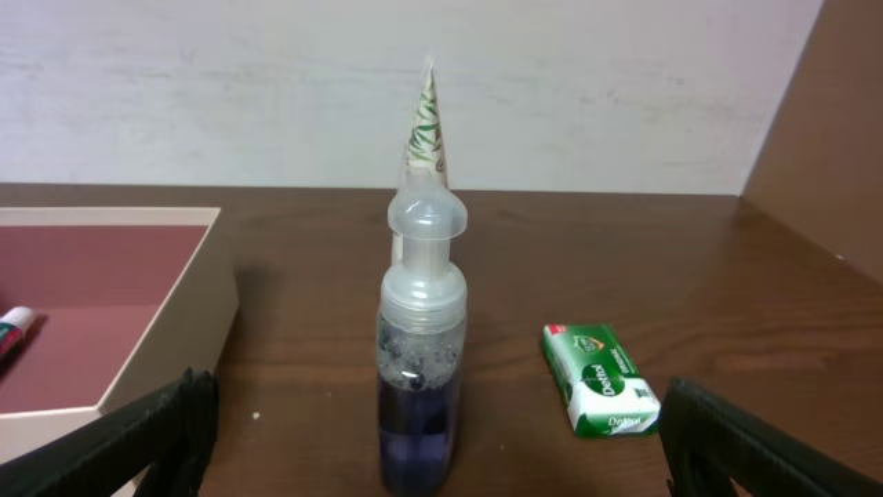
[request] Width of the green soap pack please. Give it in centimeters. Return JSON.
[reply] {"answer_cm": 5.5}
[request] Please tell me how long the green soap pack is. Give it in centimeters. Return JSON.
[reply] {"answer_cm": 8.4}
